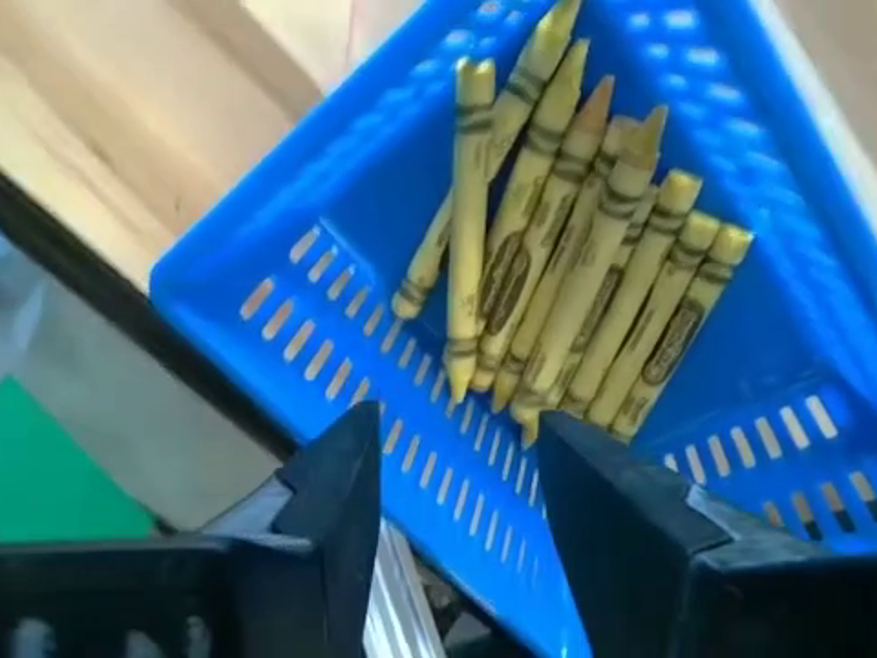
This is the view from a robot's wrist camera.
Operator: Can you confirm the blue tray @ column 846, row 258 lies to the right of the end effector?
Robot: yes
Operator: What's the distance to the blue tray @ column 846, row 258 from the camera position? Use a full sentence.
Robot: Seen from the camera, the blue tray @ column 846, row 258 lies at a depth of 9.4 centimetres.
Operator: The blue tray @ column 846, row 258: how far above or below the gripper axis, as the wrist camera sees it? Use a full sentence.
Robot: From the hand camera's perspective, the blue tray @ column 846, row 258 is offset from the gripper centerline by 3.3 centimetres up.
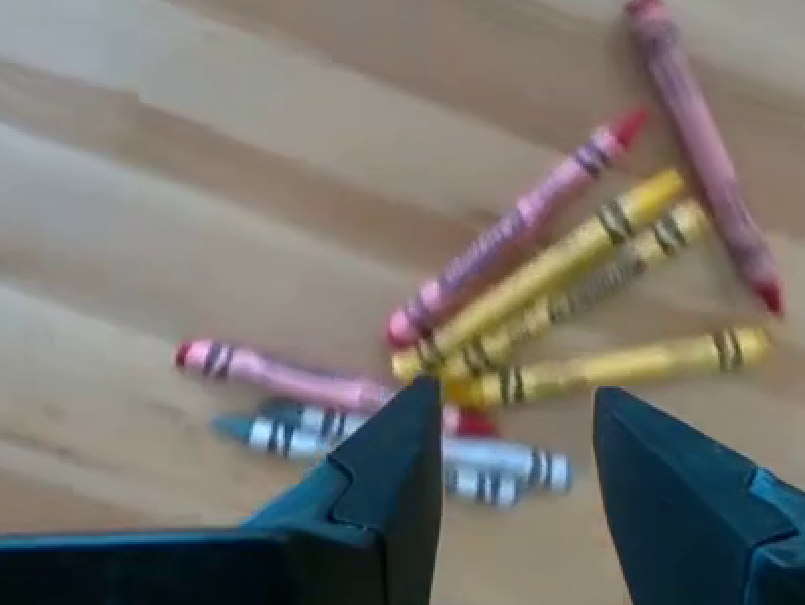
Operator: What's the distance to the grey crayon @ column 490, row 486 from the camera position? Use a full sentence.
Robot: Seen from the camera, the grey crayon @ column 490, row 486 lies at a depth of 19.4 centimetres.
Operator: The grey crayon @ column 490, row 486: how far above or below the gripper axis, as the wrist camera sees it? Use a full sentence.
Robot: From the hand camera's perspective, the grey crayon @ column 490, row 486 is offset from the gripper centerline by 6.4 centimetres down.
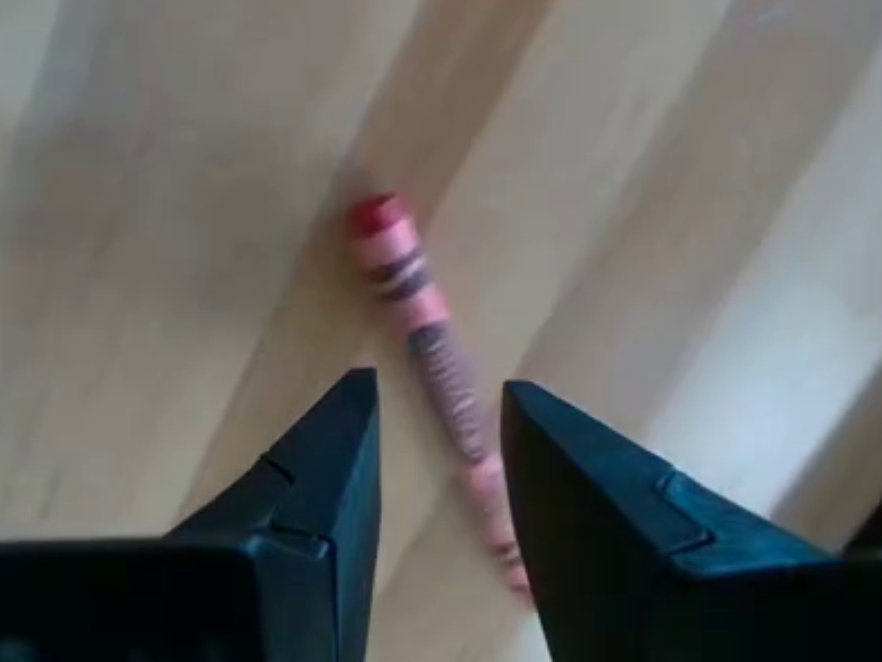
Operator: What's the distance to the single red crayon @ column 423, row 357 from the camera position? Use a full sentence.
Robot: Seen from the camera, the single red crayon @ column 423, row 357 lies at a depth of 12.7 centimetres.
